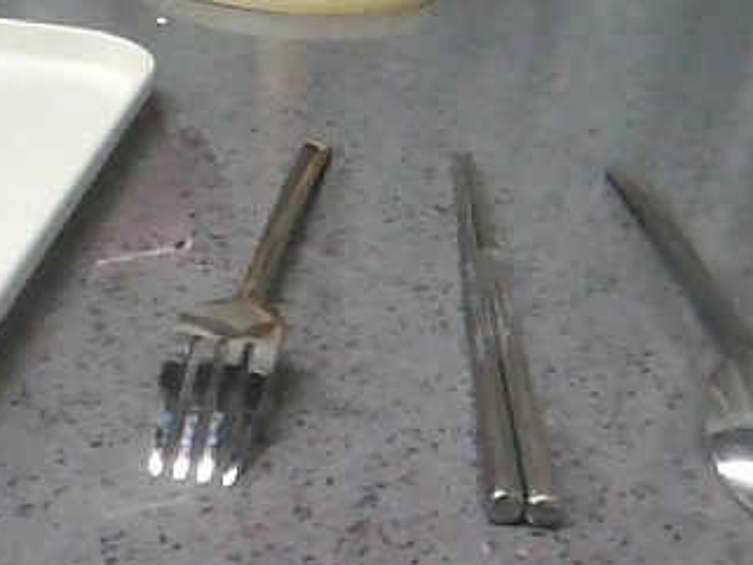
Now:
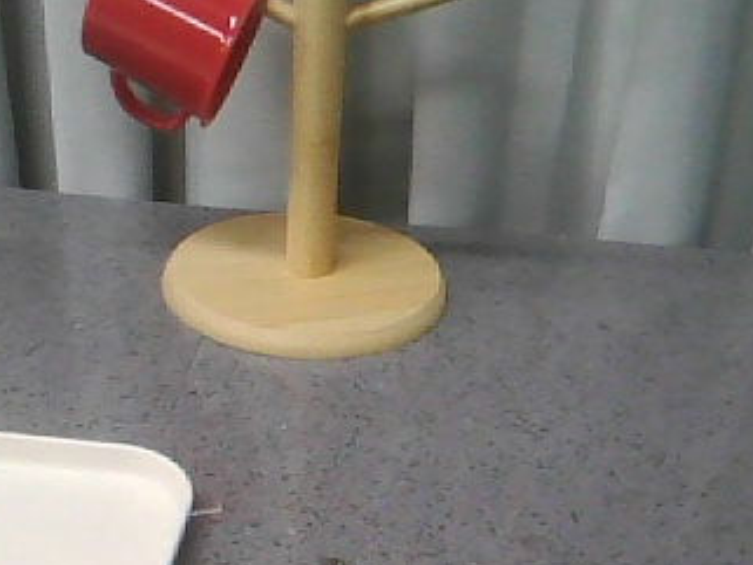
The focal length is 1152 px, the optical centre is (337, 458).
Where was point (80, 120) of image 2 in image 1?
out of view
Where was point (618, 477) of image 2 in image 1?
[639, 107]
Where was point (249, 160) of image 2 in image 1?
out of view
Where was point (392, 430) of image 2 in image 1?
[385, 64]
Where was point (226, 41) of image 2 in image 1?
out of view
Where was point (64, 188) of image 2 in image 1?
out of view
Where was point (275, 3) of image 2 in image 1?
out of view
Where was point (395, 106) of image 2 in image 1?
out of view
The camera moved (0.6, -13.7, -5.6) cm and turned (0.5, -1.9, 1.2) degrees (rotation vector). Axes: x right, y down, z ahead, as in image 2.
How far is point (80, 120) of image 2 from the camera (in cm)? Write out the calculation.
Same point in image 1: out of view, so can't triangulate
Estimated depth ≈ 68.1 cm
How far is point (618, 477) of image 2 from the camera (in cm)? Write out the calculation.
Same point in image 1: (639, 107)
Lens distortion: small
Corrected for the turn = (639, 107) rotated by (-0.5, 1.9, -1.2) degrees = (672, 108)
Disparity in y = 108 − 477 = -369 px
Pixels from centre = 108 − 458 = -350 px
Depth = (focal length × move down − pixels from centre × move ahead) ÷ disparity = (1152 × (-13.7) − (-350) × (-5.6)) ÷ (-369) = (-15782.4 − 1960) ÷ (-369) = -17742.4 ÷ (-369) = 48.1 cm
